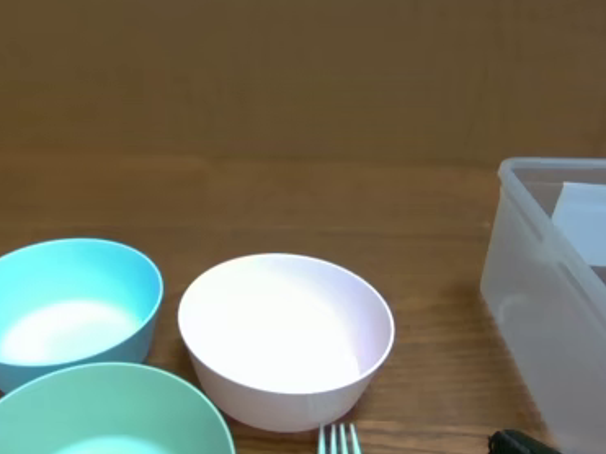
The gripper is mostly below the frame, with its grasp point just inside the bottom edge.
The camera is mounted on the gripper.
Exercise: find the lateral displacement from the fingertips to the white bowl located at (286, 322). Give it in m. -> For the white bowl located at (286, 322): 0.037 meters right.
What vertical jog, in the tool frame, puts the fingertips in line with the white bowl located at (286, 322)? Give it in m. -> The up/down offset of the white bowl located at (286, 322) from the tool axis, in the gripper's frame, is 0.116 meters down.
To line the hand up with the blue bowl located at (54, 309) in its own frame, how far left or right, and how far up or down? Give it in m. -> To line the gripper up with the blue bowl located at (54, 309) in its own frame, it should move 0.118 meters left and 0.116 meters down.
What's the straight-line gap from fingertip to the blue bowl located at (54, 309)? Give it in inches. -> Estimated at 11.4 inches.
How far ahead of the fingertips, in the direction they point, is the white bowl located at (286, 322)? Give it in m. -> 0.220 meters more.
